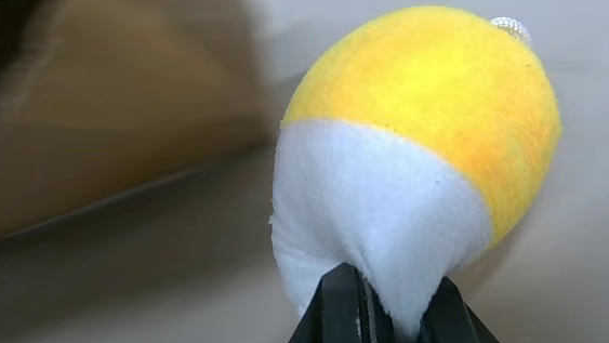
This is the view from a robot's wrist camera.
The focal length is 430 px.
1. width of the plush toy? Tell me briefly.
Just about 5.6 cm.
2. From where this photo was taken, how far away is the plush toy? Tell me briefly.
The depth is 7.2 cm.
